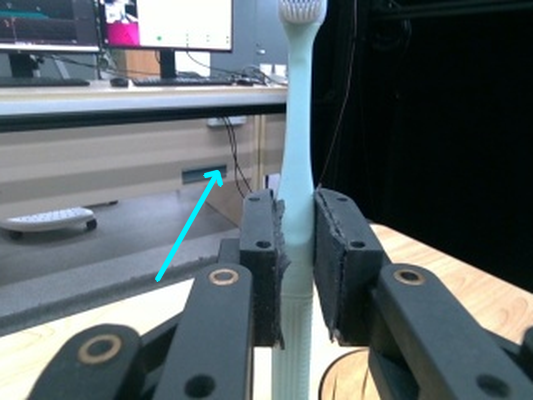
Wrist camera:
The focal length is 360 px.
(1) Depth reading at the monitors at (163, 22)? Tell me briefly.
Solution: Roughly 1.70 meters from the viewpoint.
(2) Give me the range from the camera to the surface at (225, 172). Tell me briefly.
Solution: Roughly 1.72 meters.
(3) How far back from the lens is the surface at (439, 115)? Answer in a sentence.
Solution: That's 1.34 meters.
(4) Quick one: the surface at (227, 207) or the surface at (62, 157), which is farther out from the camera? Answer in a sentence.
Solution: The surface at (227, 207) is further away.
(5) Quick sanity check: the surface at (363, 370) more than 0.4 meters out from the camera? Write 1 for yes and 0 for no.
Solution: 0
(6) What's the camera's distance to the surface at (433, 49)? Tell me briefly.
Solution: 1.31 meters from the camera.
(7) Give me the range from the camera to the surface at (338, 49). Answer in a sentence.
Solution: It's roughly 1.41 meters from the lens.
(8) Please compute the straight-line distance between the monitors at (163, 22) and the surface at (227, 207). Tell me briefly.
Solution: Just about 1.01 meters.
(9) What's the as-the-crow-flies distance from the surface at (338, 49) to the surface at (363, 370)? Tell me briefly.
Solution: 1.40 meters or so.
